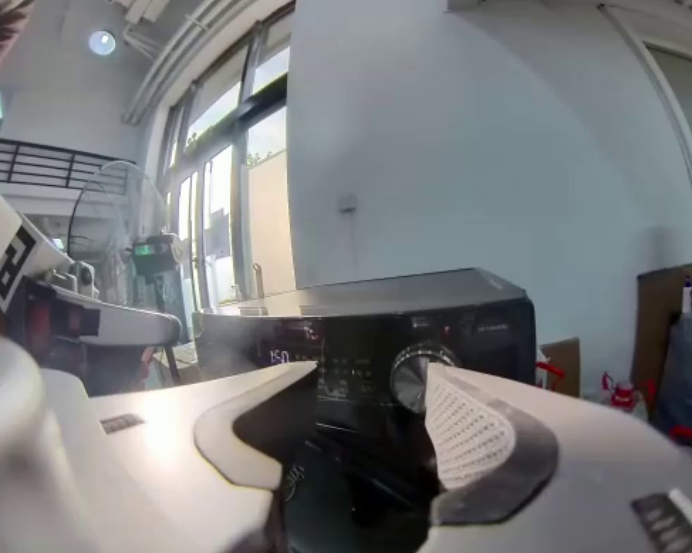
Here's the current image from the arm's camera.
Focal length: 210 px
Operator: How far into the scene is the dial near (415, 377), counting from the camera? In centimetres, please. No need to be exact.
Robot: 18
Operator: Can you tell how far point (544, 231) is from the camera? In centimetres, please. No need to be exact.
Robot: 66
Operator: I need the actual distance from point (544, 231) to the dial near (415, 377), not the on-screen one. In centimetres, please. No need to be exact.
Robot: 94
Operator: How far apart are point (488, 341) and point (378, 231) in real space, point to point? In centimetres, please. No need to be exact.
Robot: 88
Operator: Give the depth of point (182, 304) relative to the camera. In centimetres, please. No need to be exact.
Robot: 260
Operator: Estimate how far point (280, 201) lies from point (429, 68) in the physical scene. In centimetres, please. No need to be exact.
Robot: 141
Operator: the depth at point (378, 231)? In centimetres, please. No need to be exact.
Robot: 100
Operator: How far is point (429, 68) beyond point (488, 341) as seen from the camera? In centimetres, please. No need to be exact.
Robot: 62
